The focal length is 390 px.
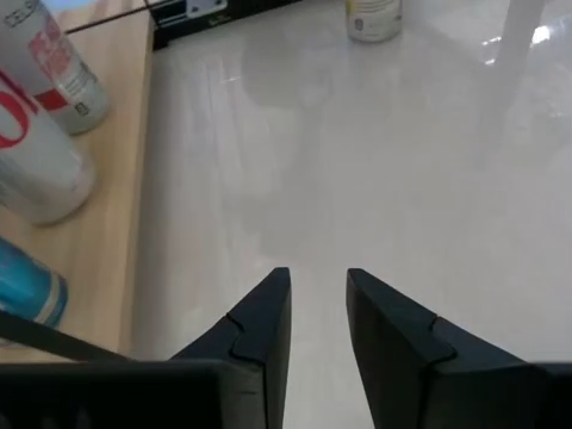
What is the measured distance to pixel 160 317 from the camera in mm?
280

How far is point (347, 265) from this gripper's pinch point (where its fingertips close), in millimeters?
169

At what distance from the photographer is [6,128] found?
223mm

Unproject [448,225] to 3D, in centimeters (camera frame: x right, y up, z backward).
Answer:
(11.6, -0.8, -27.6)

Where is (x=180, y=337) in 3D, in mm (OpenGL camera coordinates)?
(-74, -87, -269)

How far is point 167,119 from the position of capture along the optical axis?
0.405m

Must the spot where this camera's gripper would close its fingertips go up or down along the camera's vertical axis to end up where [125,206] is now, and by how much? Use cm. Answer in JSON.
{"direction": "up", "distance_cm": 2.6}

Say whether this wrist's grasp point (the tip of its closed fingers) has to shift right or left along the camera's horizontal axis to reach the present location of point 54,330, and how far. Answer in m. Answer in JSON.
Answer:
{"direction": "left", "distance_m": 0.115}

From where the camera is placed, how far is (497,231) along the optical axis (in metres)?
0.265

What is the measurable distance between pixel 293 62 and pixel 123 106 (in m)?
0.181

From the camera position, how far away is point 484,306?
241mm

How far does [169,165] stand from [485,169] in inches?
10.74

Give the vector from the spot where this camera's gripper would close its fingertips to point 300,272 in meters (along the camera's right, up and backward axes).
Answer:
(0.001, -0.022, -0.169)

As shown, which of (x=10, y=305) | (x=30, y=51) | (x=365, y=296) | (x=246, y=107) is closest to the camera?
(x=365, y=296)

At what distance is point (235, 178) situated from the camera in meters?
0.340

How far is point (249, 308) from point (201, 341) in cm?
1.6

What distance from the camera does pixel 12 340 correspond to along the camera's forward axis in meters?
0.152

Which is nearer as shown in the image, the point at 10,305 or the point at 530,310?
the point at 10,305

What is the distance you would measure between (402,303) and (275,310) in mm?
27

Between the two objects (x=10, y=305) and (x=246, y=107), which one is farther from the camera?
(x=246, y=107)

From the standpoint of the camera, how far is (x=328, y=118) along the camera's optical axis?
357mm

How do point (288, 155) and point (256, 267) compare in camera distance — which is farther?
point (288, 155)

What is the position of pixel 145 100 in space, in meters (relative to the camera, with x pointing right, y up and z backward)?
(-0.131, 0.107, -0.360)

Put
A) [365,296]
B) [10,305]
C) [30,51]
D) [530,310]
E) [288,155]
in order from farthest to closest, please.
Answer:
[288,155]
[30,51]
[530,310]
[10,305]
[365,296]

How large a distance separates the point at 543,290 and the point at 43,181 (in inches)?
12.98

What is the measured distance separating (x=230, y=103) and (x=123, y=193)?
16.1 cm

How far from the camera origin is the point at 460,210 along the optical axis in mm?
280
